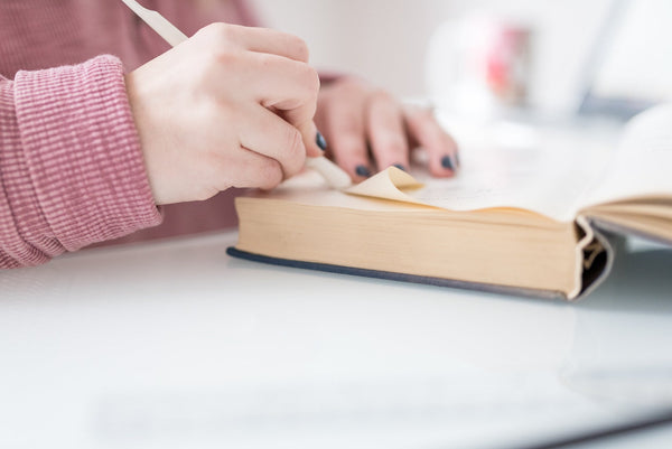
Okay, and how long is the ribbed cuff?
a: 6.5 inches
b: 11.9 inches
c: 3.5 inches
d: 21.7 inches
c: 3.5 inches
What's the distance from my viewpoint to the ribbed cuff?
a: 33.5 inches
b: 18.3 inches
b: 18.3 inches
